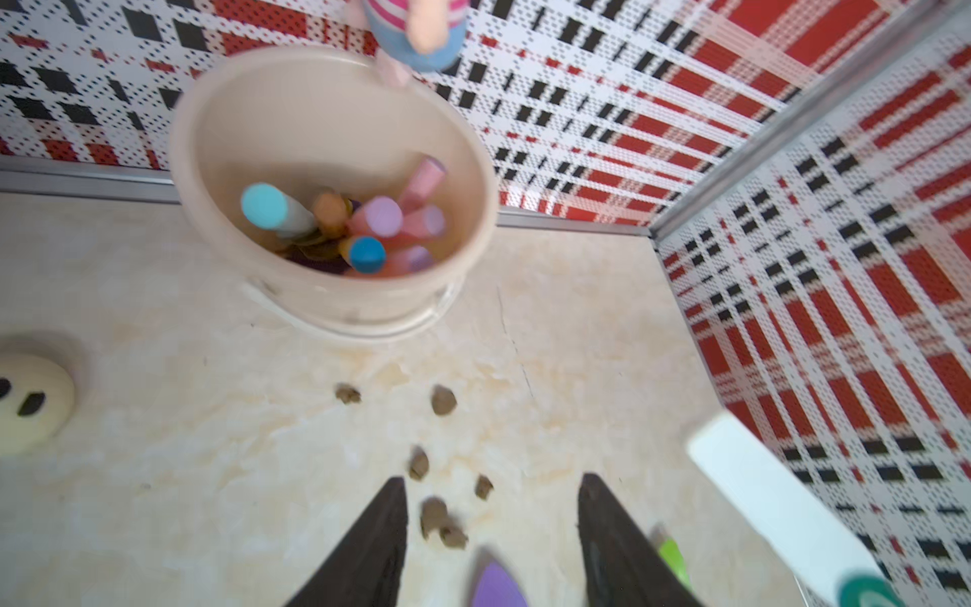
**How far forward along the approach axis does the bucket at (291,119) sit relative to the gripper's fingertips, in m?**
approximately 0.255 m

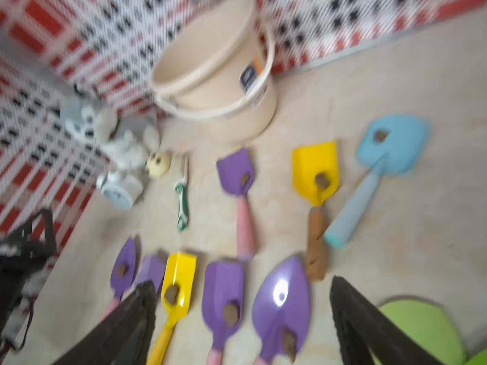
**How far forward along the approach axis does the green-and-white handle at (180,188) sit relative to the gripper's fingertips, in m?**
approximately 0.345 m

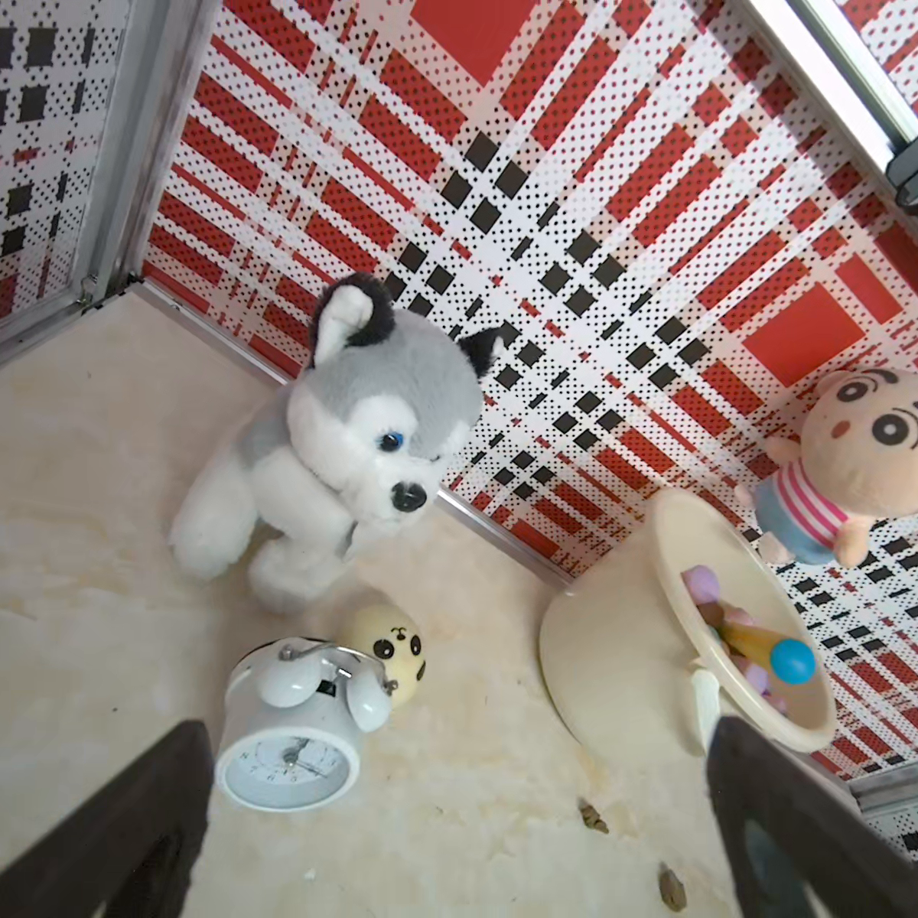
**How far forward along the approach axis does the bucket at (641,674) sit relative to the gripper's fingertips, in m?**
approximately 0.228 m

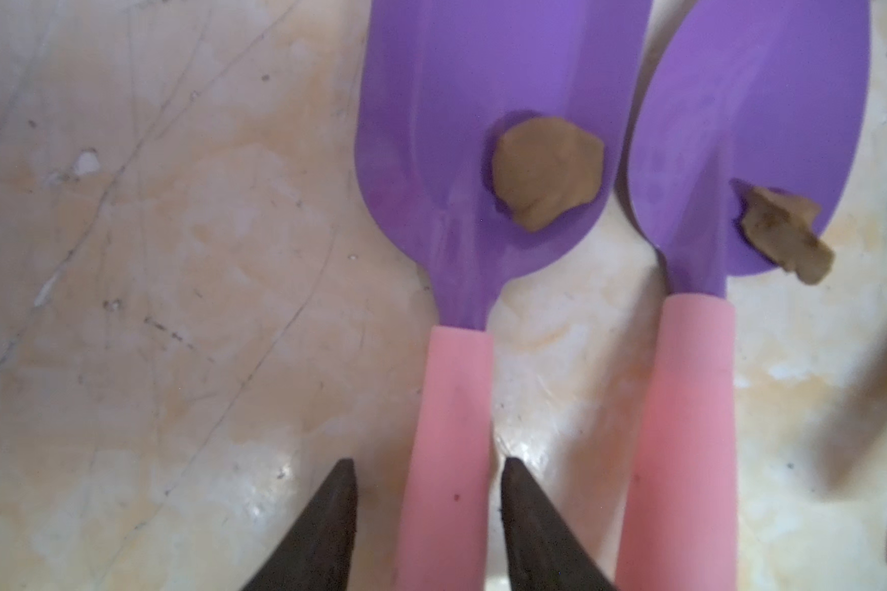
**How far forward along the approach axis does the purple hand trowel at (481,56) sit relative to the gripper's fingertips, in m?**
approximately 0.048 m

